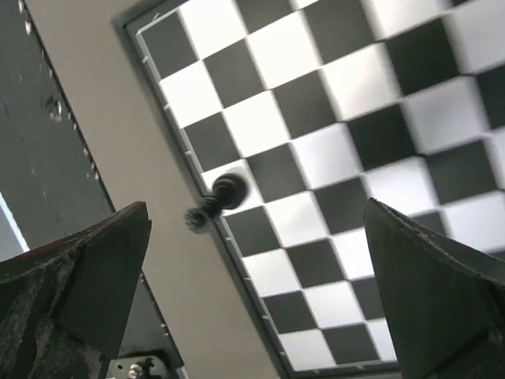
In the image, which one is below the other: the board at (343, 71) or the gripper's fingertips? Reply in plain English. In the image, the gripper's fingertips are below the board at (343, 71).
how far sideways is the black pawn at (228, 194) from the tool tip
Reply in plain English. For the black pawn at (228, 194): 22 mm to the left.
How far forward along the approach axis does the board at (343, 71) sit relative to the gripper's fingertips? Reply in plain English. Estimated 97 mm.
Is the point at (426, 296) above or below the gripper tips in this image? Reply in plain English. In the image, the point at (426, 296) is below the gripper tips.
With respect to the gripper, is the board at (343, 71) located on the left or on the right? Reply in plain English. Right, no doubt.
